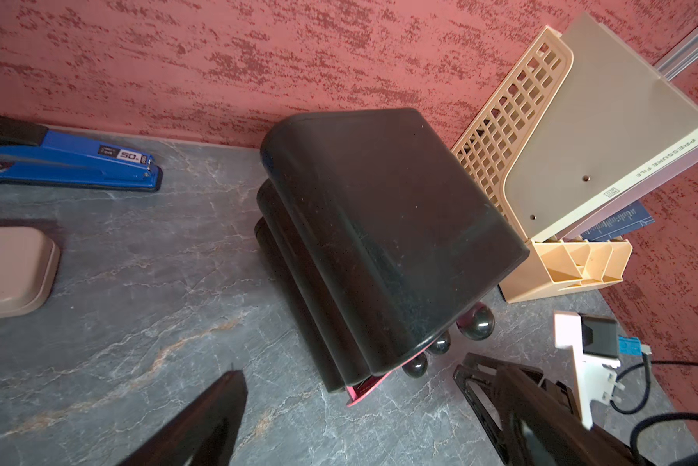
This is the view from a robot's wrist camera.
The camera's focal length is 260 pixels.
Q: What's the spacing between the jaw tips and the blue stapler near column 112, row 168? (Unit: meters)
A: 0.367
